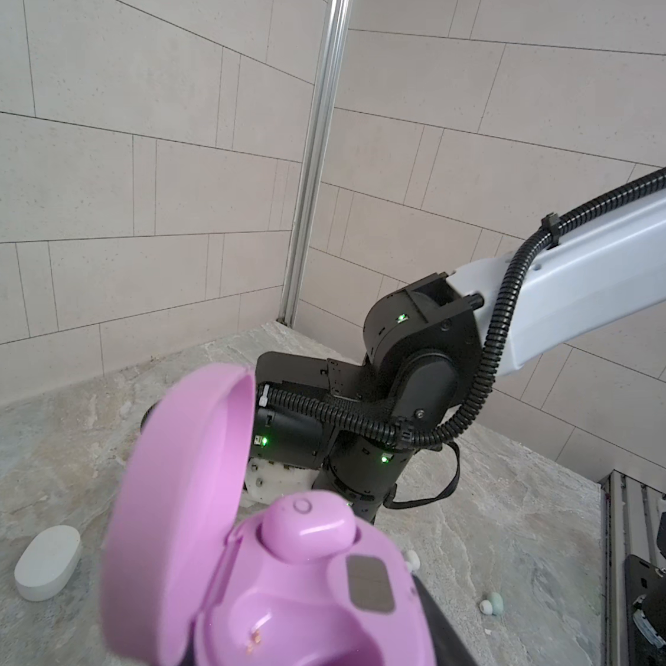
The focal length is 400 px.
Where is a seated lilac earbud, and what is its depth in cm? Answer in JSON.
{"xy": [290, 535], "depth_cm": 8.1}
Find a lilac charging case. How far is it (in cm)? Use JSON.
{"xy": [290, 594], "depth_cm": 7.2}
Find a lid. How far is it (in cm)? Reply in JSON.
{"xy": [179, 489], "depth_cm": 6.9}
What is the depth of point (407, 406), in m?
0.253
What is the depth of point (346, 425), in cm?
26.6
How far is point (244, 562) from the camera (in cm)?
7.8
